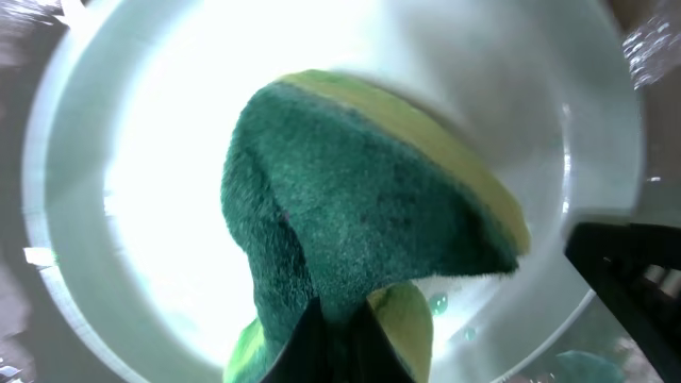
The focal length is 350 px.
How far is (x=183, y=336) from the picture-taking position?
139 mm

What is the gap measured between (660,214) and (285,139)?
0.158m

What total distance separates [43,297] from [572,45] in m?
0.203

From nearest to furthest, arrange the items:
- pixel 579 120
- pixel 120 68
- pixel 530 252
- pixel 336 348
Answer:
pixel 336 348 → pixel 120 68 → pixel 579 120 → pixel 530 252

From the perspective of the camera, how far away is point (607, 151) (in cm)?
12.8

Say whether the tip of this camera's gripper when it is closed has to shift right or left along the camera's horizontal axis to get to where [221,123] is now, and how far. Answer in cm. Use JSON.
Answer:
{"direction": "left", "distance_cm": 3.6}

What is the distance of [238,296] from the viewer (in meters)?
0.133

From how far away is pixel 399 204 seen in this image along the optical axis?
98mm

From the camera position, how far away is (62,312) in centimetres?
12.8

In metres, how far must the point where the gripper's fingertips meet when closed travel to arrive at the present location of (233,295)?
0.056

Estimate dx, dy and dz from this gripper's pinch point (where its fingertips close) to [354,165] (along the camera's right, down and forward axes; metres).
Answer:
(0.005, -0.041, 0.003)

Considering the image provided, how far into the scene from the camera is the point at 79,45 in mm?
94

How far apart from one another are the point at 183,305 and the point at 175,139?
66 millimetres

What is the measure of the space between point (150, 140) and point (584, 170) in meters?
0.154

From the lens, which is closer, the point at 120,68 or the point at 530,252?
the point at 120,68

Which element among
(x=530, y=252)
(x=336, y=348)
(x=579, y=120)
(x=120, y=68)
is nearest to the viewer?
(x=336, y=348)

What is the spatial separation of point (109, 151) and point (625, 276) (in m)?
0.173

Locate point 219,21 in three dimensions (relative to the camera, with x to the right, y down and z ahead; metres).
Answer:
(-0.034, -0.047, 0.095)

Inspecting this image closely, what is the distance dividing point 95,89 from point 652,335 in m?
0.180

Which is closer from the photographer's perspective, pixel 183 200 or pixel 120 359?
pixel 183 200

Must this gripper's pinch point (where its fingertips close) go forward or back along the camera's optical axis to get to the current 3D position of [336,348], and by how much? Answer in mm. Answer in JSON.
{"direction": "back", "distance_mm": 18}

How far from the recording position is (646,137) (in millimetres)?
128

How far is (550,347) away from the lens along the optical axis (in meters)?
0.169

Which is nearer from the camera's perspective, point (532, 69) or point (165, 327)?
point (532, 69)

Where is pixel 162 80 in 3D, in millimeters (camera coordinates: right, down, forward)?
(-52, -33, 100)

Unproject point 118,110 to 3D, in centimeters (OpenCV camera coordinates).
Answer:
(-6.6, -2.4, 10.2)

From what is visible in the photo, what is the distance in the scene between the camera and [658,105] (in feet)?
0.402
